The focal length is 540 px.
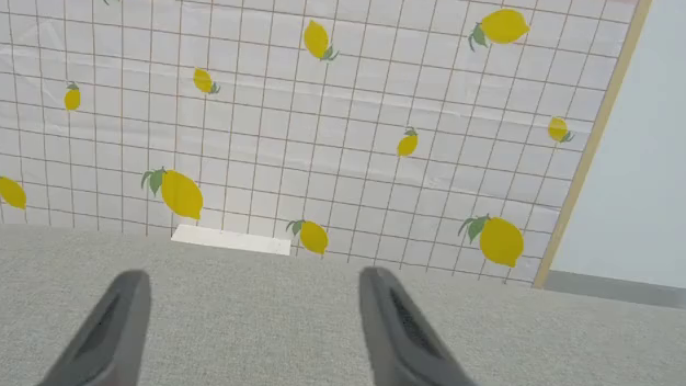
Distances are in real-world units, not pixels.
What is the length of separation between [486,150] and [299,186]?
1.056 ft

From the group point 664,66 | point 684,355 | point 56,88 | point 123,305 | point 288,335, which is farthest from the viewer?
point 664,66

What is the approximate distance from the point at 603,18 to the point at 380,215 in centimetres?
45.3

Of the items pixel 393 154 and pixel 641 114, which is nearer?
pixel 393 154

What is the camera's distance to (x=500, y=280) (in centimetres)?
107.3

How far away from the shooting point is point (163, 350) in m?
0.319

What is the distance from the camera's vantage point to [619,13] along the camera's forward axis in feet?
3.034

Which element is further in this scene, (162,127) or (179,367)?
(162,127)

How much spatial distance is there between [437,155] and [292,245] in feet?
1.003

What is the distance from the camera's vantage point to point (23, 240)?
434 millimetres

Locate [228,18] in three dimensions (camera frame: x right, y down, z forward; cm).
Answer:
(-18.6, -28.4, 87.7)

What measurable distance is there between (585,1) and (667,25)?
29.1 centimetres

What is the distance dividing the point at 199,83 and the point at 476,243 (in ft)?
1.894

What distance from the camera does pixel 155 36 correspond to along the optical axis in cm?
87.8

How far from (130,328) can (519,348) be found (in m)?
0.367

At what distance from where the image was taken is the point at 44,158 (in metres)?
0.939

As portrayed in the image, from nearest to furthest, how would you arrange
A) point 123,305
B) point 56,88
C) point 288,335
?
point 123,305 → point 288,335 → point 56,88

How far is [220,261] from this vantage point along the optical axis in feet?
1.496

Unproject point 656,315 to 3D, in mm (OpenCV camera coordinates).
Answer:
(276, 110, 521)

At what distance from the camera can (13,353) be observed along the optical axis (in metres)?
0.291

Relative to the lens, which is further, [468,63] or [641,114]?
[641,114]

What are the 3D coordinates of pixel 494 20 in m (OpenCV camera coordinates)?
(0.228, -0.264, 0.914)

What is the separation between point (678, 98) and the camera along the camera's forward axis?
3.784ft
